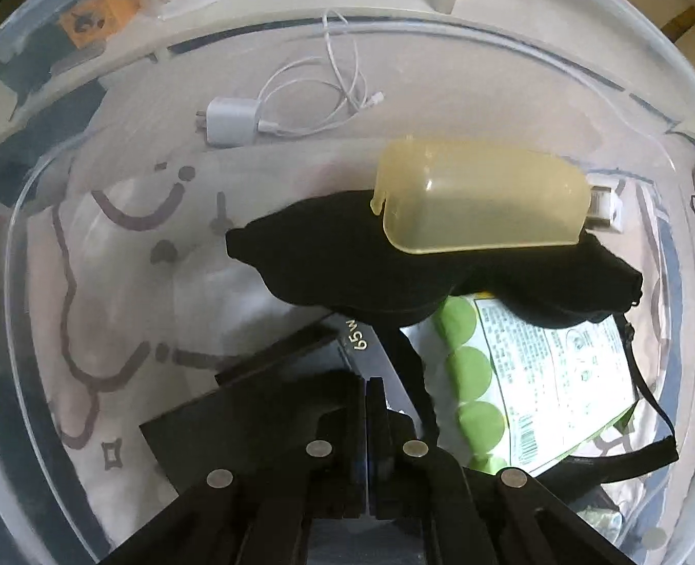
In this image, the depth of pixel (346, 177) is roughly 22.1 centimetres.
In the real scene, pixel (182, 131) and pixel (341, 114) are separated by 13.8 centimetres, point to point.
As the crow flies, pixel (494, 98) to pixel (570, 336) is 21.8 centimetres.
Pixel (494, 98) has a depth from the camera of 23.4 centimetres.
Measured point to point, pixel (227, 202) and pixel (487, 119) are 22.8 centimetres apart.
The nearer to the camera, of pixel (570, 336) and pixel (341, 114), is pixel (570, 336).
